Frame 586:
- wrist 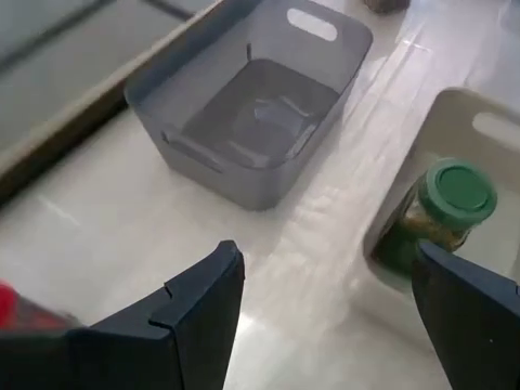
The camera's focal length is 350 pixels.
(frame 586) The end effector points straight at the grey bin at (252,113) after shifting 2.1 in left and 0.6 in up.
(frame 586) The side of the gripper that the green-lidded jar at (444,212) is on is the right.
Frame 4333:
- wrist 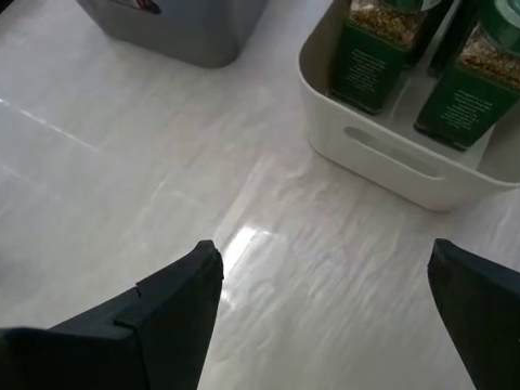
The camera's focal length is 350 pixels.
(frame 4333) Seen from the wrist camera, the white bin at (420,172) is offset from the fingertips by 2.4 in right.
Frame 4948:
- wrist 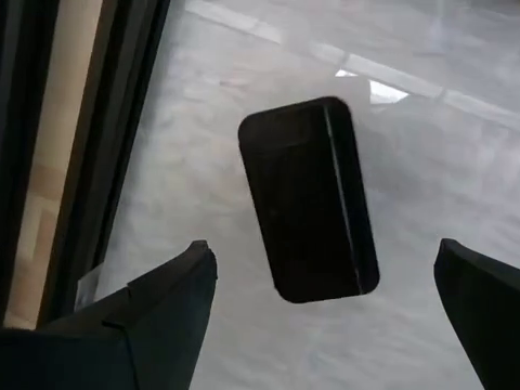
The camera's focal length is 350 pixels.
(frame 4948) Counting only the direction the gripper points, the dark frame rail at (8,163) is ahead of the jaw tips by 3.0 in.
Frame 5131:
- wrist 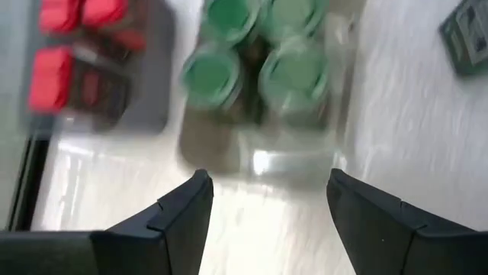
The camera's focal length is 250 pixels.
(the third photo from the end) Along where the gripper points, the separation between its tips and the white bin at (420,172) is 3.7 in.
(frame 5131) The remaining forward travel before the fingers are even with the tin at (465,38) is 5.3 in.
